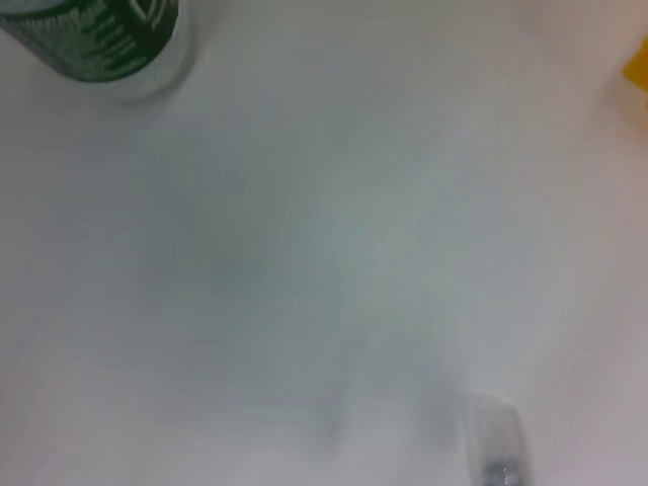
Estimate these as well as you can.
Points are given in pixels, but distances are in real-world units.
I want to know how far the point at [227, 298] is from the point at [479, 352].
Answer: My estimate is 4.0 inches.
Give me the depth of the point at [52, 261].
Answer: Its depth is about 9.9 inches.
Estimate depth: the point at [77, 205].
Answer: The depth is 10.0 inches.
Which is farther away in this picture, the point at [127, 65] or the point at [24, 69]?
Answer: My answer is the point at [24, 69].
